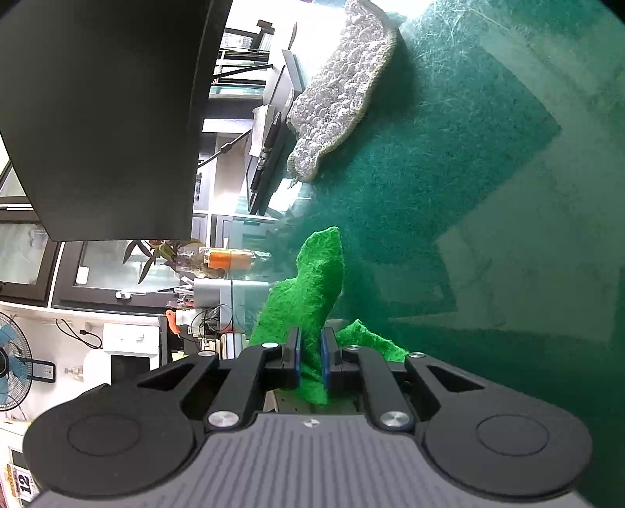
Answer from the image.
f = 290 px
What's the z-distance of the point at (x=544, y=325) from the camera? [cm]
I'd say 7.1 cm.

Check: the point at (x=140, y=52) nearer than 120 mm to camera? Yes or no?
No.

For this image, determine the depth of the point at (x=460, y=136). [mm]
It's roughly 109 mm from the lens.

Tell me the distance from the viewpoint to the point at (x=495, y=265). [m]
Depth: 0.093 m.

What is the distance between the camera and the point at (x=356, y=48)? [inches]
Depth: 6.7 in.

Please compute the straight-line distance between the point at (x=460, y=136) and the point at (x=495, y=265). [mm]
Approximately 57 mm.

